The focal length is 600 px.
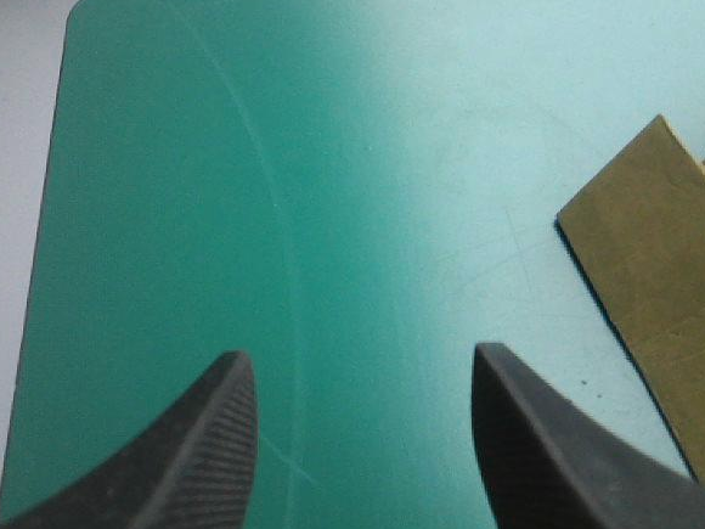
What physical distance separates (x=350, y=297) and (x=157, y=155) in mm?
203

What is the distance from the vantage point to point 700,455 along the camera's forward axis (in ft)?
1.066

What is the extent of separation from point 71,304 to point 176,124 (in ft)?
0.530

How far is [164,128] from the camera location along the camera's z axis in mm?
486

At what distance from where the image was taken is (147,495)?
7.3 cm

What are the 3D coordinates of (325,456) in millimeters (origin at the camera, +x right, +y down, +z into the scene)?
(-16, 114, 365)

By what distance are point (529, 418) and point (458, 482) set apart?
0.920 feet

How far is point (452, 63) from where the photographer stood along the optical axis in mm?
464

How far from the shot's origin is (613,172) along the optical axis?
1.133 ft

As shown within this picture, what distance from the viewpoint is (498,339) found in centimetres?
37.4

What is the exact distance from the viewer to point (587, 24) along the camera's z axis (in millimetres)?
457

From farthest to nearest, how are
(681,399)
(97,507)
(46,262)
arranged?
(46,262) → (681,399) → (97,507)

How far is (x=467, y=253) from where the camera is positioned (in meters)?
0.400

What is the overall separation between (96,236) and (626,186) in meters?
0.366

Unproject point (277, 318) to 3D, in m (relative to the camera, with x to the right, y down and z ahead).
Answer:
(-0.050, 0.036, 0.404)

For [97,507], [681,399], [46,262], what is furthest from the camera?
[46,262]

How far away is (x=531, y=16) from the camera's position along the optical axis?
470 millimetres

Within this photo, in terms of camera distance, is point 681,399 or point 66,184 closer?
point 681,399

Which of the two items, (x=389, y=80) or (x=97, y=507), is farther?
(x=389, y=80)

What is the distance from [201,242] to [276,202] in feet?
0.202

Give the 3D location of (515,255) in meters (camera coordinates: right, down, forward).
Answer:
(0.107, -0.006, 0.394)

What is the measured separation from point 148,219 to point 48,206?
89 mm
